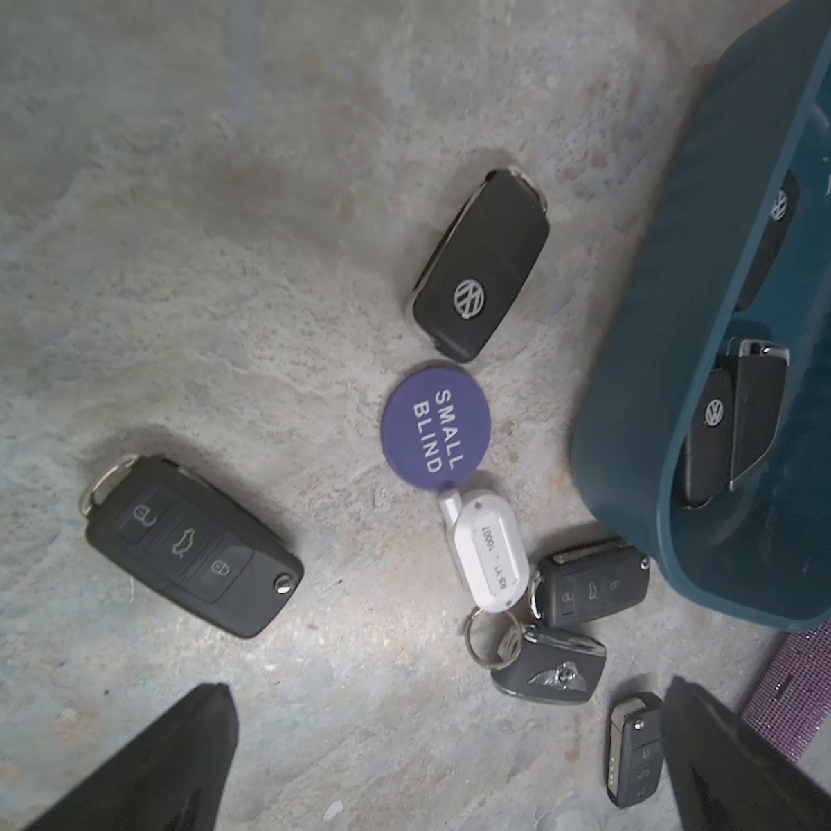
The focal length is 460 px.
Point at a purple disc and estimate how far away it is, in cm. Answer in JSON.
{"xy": [437, 430], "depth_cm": 18.4}
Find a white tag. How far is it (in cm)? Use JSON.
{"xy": [487, 557], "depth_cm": 19.6}
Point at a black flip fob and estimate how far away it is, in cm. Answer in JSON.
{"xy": [192, 536], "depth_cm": 14.3}
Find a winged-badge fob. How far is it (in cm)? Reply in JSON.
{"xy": [553, 665], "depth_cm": 21.7}
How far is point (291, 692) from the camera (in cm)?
18.4
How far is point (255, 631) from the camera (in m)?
0.16
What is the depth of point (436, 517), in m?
0.20
